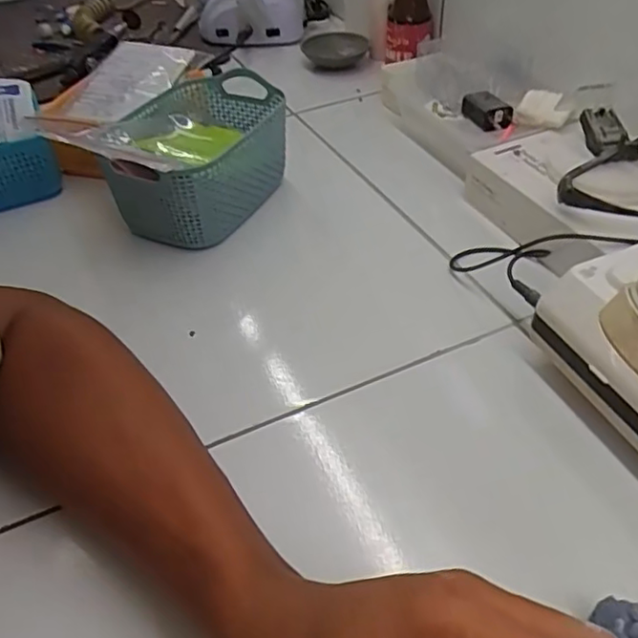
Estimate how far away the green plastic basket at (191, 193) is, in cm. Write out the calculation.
Opposite edges: (98, 158), (286, 158)
Physical size ≈ 16.4 cm
Size in pixels = 286 - 98 = 188 px
Focal length ≈ 630 px
Distance from the camera = focal length · physical size / size in pixels = 630 · 16.4 / 188 = 55.0 cm
